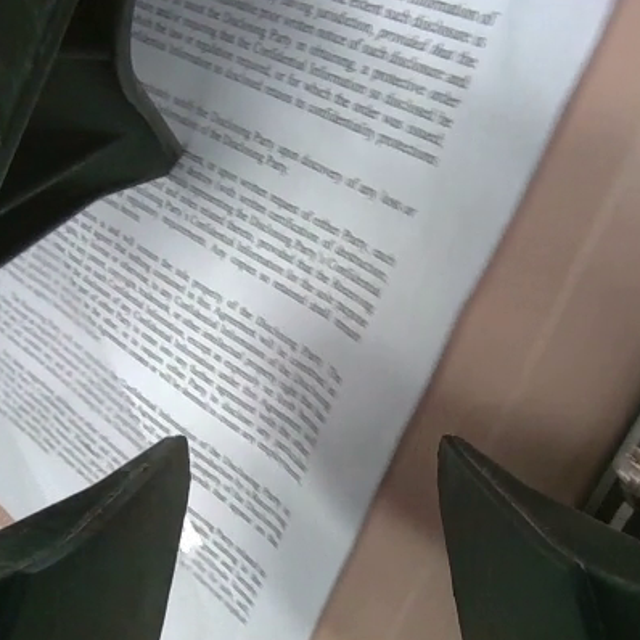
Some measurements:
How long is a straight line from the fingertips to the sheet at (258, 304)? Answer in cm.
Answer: 5.6 centimeters
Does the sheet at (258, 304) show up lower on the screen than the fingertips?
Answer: no
